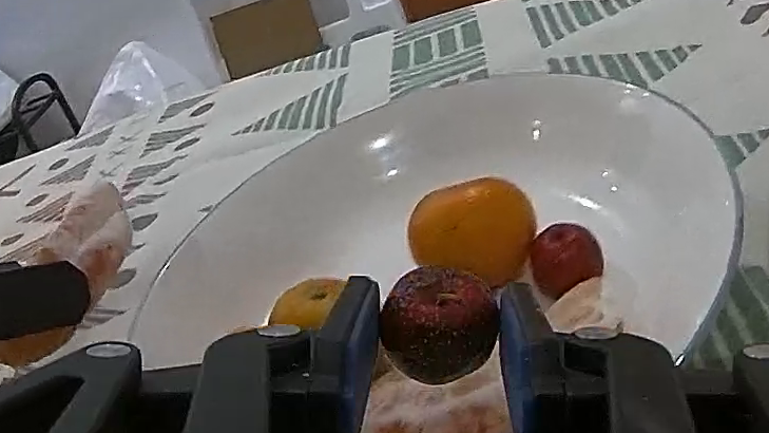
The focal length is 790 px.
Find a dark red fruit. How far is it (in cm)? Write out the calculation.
Location: (437, 315)
Endpoints: (439, 268), (439, 383)
Size in the image = 383 - 268 = 115 px
True size: about 1.9 cm
Depth = focal length * true size / size in the image = 790 * 1.9 / 115 = 13.1 cm
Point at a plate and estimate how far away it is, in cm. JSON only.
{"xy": [613, 157], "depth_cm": 27.3}
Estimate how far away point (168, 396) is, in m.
0.085
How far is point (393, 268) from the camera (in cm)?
29.5
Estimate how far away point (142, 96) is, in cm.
166.4
